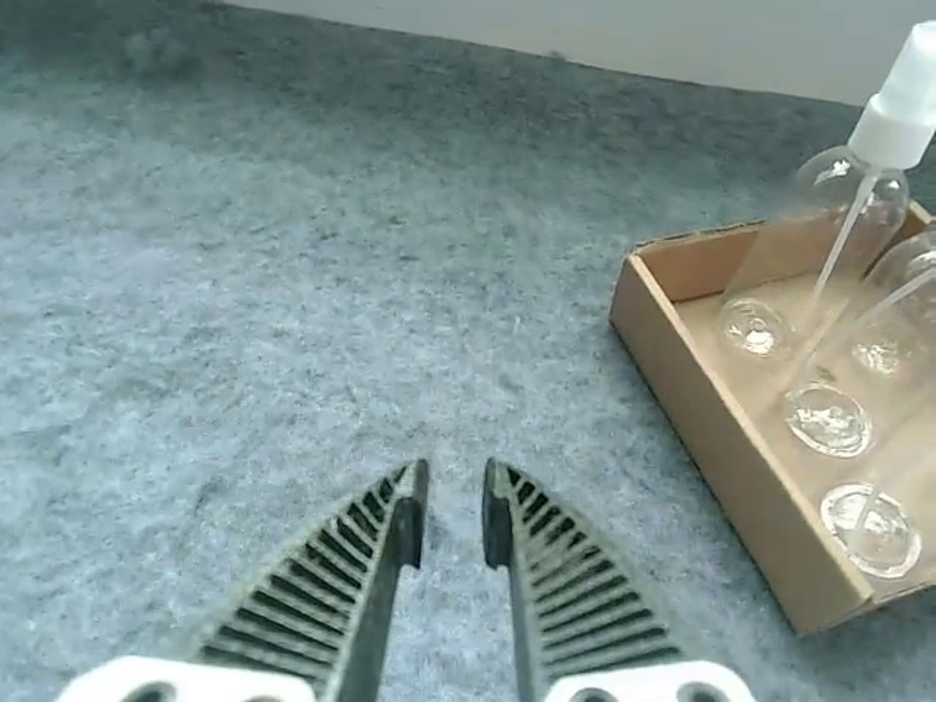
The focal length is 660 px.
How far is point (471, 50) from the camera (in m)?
0.449
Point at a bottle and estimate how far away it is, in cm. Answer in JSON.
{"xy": [850, 204], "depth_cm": 23.5}
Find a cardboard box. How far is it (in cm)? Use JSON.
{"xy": [765, 483], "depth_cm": 22.4}
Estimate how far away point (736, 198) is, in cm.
37.5
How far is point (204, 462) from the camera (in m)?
0.247
